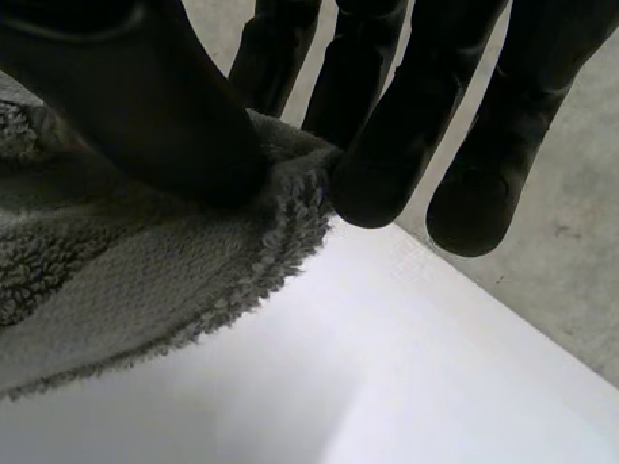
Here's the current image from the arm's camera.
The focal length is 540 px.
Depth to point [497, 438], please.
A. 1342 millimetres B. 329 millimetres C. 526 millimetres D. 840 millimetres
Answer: B. 329 millimetres
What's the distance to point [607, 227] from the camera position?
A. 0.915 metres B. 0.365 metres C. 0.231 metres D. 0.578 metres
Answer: D. 0.578 metres
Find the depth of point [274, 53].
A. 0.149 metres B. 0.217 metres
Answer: A. 0.149 metres
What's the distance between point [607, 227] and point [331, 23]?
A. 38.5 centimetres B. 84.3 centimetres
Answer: A. 38.5 centimetres
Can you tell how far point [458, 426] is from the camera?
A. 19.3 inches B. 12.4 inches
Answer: B. 12.4 inches
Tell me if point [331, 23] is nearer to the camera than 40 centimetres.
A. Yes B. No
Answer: B. No
